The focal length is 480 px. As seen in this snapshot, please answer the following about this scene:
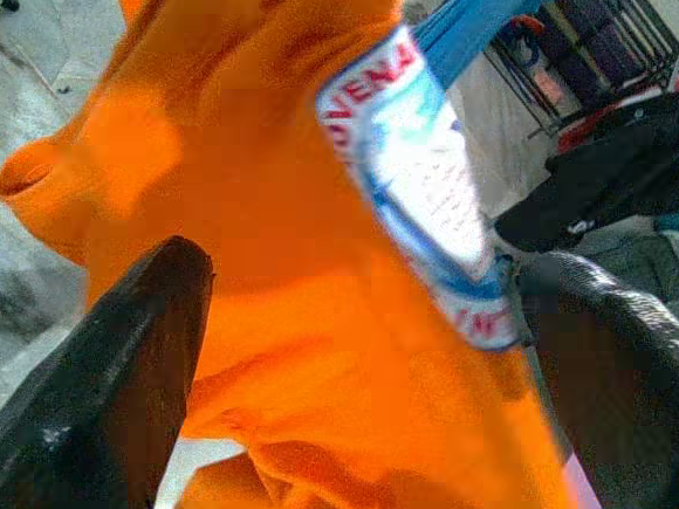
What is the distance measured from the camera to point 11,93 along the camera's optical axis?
0.85 m

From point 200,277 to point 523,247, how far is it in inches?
33.01

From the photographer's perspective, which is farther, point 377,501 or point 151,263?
point 377,501

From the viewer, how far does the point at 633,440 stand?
0.07m

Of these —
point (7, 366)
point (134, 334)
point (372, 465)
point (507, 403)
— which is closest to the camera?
point (134, 334)

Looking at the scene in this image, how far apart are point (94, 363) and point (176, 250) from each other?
3.2 cm

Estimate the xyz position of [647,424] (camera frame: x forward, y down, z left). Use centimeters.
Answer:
(6.7, 2.4, -4.3)

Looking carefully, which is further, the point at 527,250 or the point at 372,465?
the point at 527,250

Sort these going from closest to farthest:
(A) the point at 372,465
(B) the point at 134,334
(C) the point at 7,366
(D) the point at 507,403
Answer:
1. (B) the point at 134,334
2. (D) the point at 507,403
3. (A) the point at 372,465
4. (C) the point at 7,366

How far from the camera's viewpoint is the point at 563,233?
0.81 m

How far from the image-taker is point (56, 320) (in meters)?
0.78

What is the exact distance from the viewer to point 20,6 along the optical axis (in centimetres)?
90.2

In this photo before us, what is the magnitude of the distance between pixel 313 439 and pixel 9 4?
1072mm

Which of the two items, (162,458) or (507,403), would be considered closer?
(162,458)

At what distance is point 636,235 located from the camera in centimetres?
96.4

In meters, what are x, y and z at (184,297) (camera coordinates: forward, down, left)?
(0.083, 0.008, 0.027)

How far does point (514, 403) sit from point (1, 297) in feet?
2.85

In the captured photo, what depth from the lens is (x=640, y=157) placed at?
70.8 cm

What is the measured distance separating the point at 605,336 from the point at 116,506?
0.246ft

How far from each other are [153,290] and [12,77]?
101.9 centimetres

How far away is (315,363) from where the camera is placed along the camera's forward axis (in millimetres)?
160

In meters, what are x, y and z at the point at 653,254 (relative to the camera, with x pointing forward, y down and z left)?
(0.901, 0.000, -0.590)

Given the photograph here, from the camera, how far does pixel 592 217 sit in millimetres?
781
